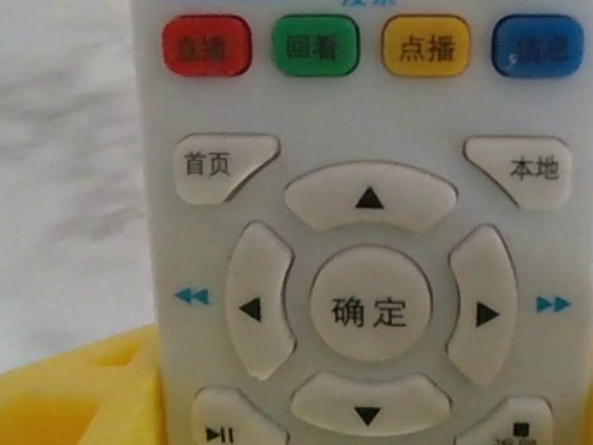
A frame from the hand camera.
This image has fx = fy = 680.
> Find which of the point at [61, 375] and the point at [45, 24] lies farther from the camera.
the point at [45, 24]
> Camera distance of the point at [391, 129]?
2.7 inches
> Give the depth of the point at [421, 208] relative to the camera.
2.8 inches
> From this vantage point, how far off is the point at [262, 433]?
3.2 inches
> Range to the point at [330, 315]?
3.0 inches
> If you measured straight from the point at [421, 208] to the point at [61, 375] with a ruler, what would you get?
1.8 inches
